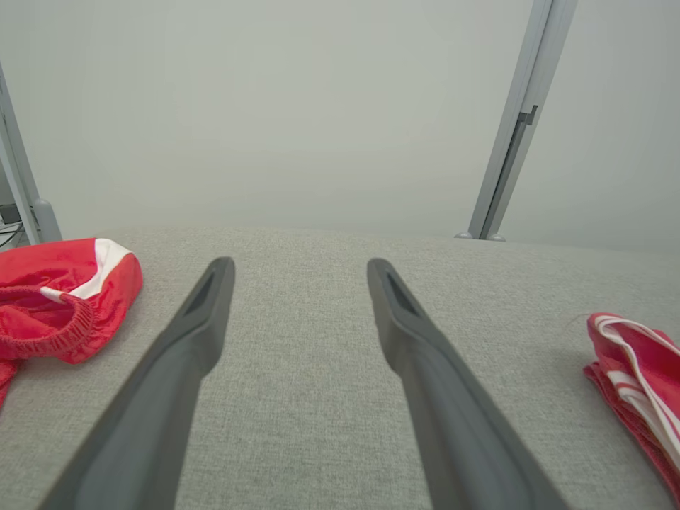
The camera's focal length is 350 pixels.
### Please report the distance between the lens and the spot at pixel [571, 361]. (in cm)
Maybe 27.1 centimetres.

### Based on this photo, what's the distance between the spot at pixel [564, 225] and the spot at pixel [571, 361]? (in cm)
They're about 59.0 centimetres apart.

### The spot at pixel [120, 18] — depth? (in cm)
Approximately 56.6 centimetres.

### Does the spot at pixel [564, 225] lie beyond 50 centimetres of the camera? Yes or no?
yes

